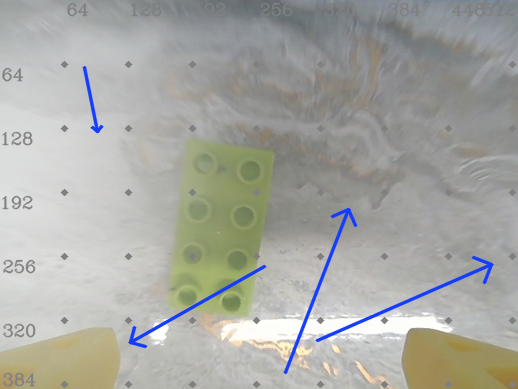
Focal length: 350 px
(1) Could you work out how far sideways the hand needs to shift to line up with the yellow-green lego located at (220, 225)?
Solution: Left: 1.4 cm.
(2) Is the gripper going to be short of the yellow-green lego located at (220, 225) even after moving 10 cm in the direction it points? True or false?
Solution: False.
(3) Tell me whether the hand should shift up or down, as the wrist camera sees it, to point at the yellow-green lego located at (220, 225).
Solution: Up.
